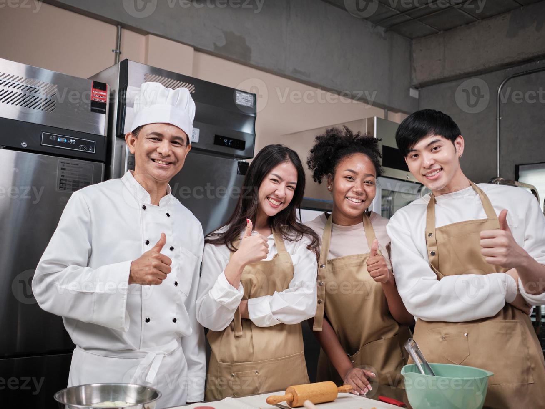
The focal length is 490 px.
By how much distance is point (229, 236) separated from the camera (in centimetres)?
187

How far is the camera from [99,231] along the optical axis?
1586 millimetres

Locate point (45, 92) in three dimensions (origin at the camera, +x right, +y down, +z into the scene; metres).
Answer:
(-0.92, -0.45, 2.02)

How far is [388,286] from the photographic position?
1.88 m

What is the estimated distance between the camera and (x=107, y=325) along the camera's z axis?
4.83 feet

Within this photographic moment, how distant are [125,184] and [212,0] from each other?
2404 millimetres

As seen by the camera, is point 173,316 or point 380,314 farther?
point 380,314

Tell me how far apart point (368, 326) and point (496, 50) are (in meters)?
3.94

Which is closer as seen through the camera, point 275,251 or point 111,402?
point 111,402

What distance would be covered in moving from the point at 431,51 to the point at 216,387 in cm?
464

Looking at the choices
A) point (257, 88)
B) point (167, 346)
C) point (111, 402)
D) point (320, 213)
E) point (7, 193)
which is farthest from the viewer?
point (257, 88)

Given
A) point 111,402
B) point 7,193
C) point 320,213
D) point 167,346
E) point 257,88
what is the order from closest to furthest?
point 111,402, point 167,346, point 7,193, point 320,213, point 257,88

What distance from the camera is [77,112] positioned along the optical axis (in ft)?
6.89

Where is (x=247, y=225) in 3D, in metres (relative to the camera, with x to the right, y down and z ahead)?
(-0.08, 0.07, 1.68)

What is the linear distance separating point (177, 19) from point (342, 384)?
2.70 m

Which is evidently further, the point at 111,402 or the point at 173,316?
the point at 173,316

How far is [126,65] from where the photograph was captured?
7.17 feet

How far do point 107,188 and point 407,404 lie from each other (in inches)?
46.3

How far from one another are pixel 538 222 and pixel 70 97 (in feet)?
6.04

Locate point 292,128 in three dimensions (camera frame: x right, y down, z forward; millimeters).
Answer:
(170, -659, 4279)

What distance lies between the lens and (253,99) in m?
2.66

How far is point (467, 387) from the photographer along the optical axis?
115 cm

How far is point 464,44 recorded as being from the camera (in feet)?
16.5
